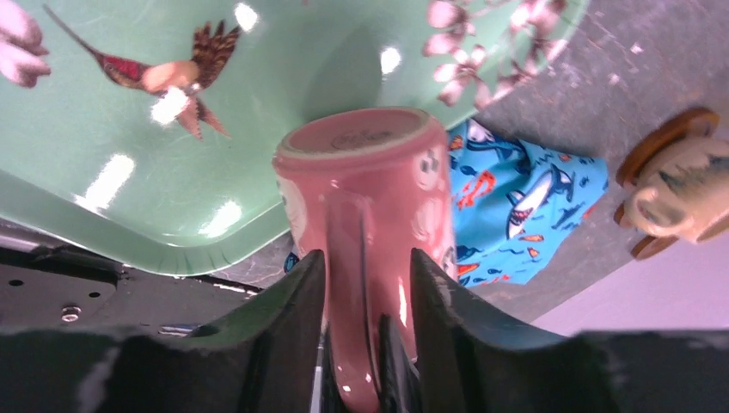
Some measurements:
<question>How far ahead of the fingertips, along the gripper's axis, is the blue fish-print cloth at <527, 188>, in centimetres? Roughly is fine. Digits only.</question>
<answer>11</answer>
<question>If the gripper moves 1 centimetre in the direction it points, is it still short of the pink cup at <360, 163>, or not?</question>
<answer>Yes</answer>
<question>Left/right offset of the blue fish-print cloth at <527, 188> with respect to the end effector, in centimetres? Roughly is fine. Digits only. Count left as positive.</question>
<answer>-12</answer>
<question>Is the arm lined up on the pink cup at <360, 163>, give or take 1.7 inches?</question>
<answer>Yes</answer>
